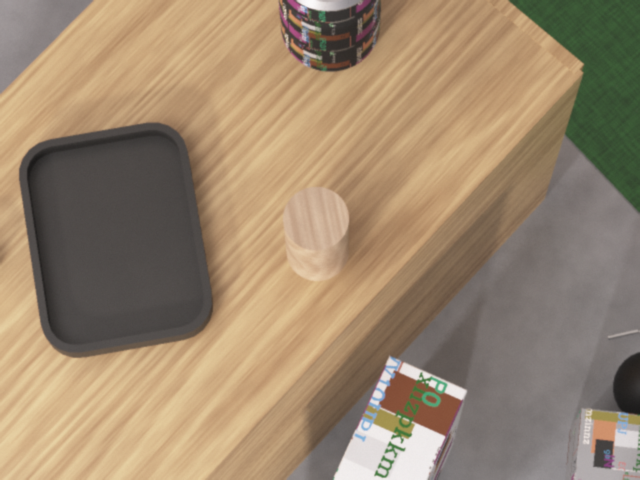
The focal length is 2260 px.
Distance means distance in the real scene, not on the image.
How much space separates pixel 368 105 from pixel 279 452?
273 millimetres

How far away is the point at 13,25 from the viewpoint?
183.0cm

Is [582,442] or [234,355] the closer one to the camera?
[234,355]

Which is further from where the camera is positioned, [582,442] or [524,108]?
[582,442]

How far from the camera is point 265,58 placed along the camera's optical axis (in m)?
1.50

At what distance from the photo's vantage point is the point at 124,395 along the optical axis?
144.0 centimetres

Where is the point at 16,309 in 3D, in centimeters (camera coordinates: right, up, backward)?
(-19.6, -4.5, -145.6)

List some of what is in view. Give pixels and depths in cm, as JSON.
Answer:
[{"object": "tray", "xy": [115, 240], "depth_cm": 146.4}]

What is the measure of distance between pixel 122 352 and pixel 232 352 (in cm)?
7.1

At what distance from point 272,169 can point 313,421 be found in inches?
9.26

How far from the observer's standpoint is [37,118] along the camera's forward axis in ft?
4.88

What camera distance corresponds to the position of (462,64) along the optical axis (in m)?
1.50

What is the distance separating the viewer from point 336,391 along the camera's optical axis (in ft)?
5.30

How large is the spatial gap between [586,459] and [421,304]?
16.4 centimetres

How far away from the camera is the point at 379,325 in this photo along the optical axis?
1559 millimetres

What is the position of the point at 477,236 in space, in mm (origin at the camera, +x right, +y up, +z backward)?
(114, 3, -1635)

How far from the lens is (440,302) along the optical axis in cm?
172.6

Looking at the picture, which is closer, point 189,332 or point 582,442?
point 189,332
